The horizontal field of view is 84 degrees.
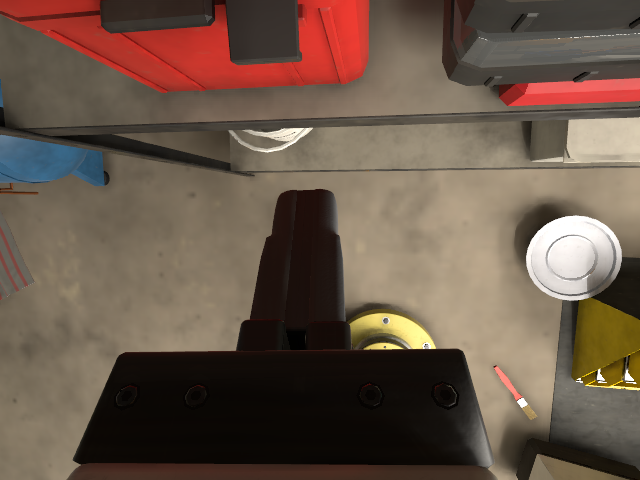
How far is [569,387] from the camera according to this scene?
45.42 inches

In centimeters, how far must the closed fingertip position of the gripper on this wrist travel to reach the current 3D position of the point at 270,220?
112.5

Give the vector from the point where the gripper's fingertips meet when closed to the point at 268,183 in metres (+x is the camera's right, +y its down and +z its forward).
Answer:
(-0.173, -0.182, 1.097)

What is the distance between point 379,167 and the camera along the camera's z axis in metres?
1.02

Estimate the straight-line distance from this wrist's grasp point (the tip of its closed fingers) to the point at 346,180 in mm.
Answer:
1077

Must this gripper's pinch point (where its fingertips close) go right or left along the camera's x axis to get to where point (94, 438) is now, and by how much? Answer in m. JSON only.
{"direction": "left", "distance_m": 0.034}

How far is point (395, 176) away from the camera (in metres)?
1.16

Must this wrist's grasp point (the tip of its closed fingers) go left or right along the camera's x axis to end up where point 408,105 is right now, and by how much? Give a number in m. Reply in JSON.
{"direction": "right", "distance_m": 0.092}

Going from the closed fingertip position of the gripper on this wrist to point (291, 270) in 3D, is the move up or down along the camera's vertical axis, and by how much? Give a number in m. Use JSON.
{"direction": "down", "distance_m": 0.020}

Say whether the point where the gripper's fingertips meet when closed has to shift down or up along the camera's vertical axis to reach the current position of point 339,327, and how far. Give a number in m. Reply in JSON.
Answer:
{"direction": "down", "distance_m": 0.032}

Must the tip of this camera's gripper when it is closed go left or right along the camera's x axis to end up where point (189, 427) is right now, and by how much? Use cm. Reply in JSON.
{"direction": "left", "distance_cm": 1.8}

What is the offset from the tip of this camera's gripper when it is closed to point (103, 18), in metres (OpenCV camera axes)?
(-0.122, -0.118, 0.079)

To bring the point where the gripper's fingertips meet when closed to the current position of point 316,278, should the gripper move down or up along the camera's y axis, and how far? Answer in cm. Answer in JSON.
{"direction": "down", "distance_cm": 2.2}

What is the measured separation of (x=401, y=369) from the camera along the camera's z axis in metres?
0.07

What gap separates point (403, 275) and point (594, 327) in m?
0.56

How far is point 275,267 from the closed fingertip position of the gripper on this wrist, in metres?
0.04

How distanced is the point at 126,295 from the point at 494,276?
1320 mm

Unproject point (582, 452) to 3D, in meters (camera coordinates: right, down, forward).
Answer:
(0.850, 0.688, 1.154)

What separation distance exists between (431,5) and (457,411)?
0.39m

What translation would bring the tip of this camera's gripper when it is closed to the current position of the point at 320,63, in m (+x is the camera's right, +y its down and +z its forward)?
(0.005, -0.140, 0.177)
